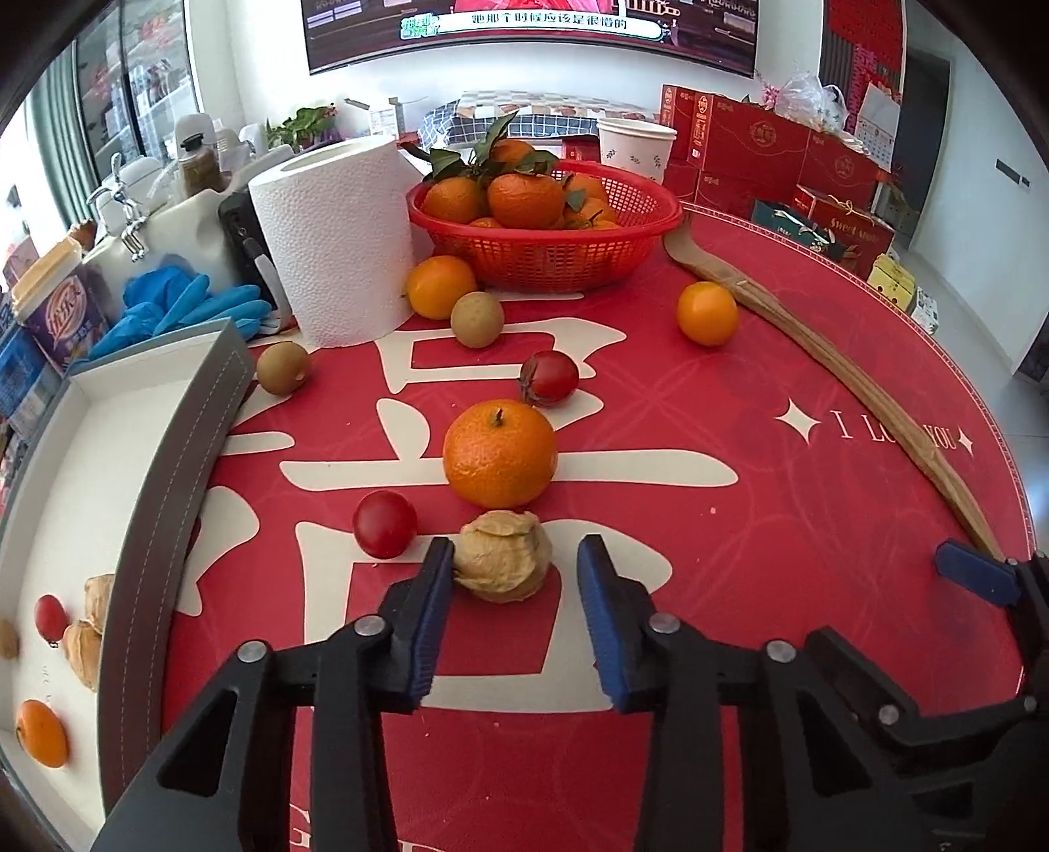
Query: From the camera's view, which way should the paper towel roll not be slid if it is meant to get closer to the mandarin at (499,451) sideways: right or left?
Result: left
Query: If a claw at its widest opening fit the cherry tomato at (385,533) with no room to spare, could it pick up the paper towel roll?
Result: no
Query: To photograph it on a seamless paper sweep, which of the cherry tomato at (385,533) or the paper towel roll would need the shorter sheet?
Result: the cherry tomato
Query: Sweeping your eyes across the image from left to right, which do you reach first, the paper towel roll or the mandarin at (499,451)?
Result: the paper towel roll
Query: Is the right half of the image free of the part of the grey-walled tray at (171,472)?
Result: yes
